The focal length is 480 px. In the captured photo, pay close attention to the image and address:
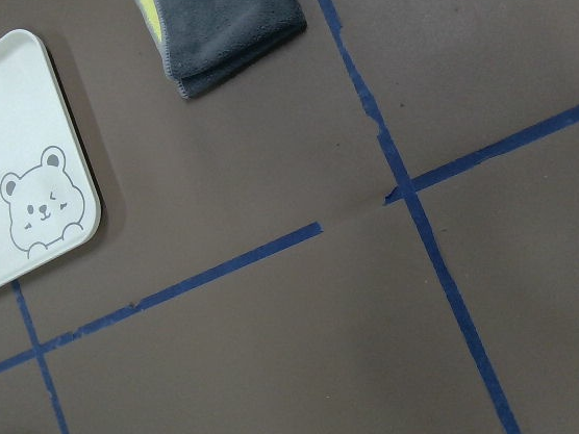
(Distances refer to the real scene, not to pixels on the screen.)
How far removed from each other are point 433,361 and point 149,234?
0.260m

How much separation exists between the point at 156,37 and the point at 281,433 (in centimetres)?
34.7

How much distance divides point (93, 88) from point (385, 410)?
1.242 ft

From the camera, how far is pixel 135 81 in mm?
433

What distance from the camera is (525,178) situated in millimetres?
322

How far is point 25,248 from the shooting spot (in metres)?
0.484

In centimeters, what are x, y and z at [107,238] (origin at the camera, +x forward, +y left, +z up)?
(44.9, 16.9, -2.0)

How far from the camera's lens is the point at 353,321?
36.8cm

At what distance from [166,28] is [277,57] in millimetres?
99

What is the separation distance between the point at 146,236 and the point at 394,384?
0.800 ft

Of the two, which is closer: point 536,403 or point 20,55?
point 536,403

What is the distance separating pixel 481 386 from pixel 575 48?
0.235 m

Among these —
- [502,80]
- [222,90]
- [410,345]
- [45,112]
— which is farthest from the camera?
[45,112]

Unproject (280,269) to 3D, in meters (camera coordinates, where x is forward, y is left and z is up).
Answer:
(0.388, 0.007, -0.042)

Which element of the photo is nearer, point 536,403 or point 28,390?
point 536,403

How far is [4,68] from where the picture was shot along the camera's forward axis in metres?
0.487

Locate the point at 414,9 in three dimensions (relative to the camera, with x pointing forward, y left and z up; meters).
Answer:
(0.343, -0.090, 0.149)

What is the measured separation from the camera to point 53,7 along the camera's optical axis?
464 mm

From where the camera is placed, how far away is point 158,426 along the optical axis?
43.6 cm

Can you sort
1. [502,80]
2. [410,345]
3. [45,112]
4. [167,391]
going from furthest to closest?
1. [45,112]
2. [167,391]
3. [410,345]
4. [502,80]

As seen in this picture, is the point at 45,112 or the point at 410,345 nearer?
the point at 410,345

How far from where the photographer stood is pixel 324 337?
0.377 meters

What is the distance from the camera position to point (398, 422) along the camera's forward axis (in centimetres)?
35.9
